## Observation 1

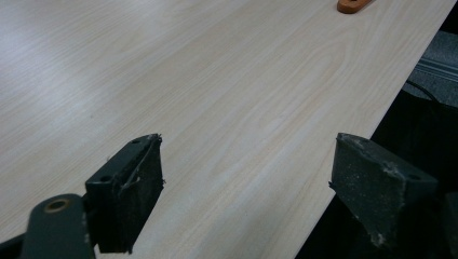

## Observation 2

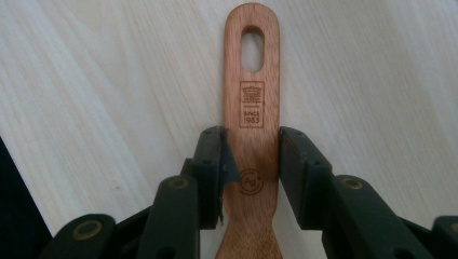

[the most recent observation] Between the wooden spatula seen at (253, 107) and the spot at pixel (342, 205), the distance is 4.5 centimeters.
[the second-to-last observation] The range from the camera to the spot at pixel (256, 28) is 24.8 centimeters.
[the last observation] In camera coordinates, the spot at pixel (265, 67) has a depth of 8.9 centimeters.
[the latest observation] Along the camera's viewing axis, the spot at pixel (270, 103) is 9.0 centimeters out.
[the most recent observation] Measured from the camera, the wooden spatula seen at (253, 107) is 9.0 centimeters away.
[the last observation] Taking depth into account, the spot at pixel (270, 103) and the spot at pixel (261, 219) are 4.5 centimeters apart.
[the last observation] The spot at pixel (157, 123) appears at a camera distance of 11.1 centimeters.
